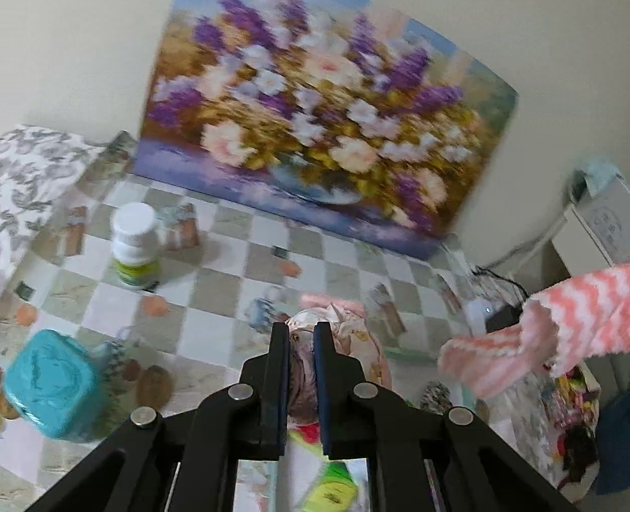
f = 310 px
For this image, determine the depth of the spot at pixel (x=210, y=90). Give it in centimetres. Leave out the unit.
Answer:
40.4
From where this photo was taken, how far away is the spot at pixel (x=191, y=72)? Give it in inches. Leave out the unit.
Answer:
15.1
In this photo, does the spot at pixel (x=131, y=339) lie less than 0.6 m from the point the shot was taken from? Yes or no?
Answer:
Yes.
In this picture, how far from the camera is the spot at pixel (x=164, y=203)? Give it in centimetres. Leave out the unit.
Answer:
45.4
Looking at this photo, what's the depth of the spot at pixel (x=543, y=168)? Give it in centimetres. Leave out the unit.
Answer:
56.2
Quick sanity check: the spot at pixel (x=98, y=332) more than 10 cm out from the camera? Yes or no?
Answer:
Yes.
